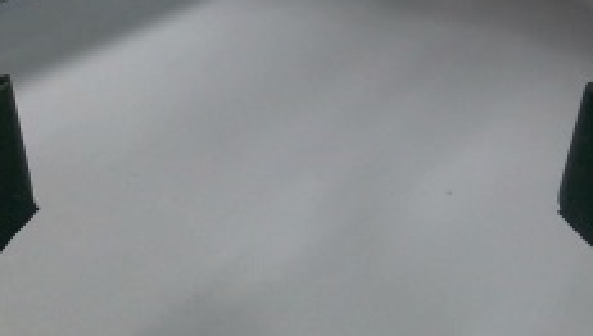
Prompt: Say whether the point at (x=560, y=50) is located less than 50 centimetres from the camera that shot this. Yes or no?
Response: Yes

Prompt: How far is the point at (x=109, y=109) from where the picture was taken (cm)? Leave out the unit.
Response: 18.2

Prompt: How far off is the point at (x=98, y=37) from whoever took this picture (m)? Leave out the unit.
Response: 0.201

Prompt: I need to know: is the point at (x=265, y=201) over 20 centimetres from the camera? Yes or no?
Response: No

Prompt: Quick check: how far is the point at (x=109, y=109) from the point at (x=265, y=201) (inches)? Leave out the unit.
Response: 2.4

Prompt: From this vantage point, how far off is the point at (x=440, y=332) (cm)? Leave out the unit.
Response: 15.4

